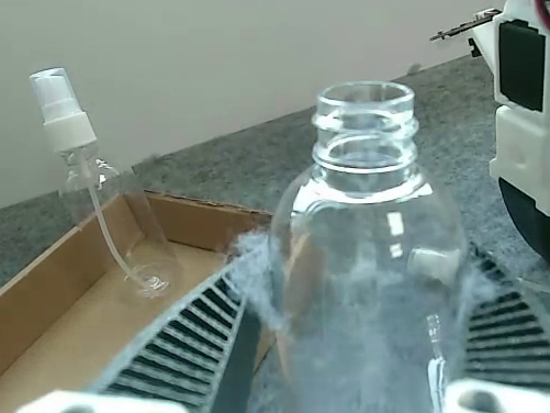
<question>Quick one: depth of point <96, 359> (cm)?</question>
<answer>about 28.7 cm</answer>
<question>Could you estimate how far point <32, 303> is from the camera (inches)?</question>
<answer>about 11.7 in</answer>
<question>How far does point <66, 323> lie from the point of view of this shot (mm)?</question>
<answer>about 313 mm</answer>
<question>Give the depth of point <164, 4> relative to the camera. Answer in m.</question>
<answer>about 0.396 m</answer>
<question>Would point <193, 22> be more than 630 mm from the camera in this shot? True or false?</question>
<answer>false</answer>
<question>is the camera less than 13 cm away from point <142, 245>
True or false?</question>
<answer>false</answer>
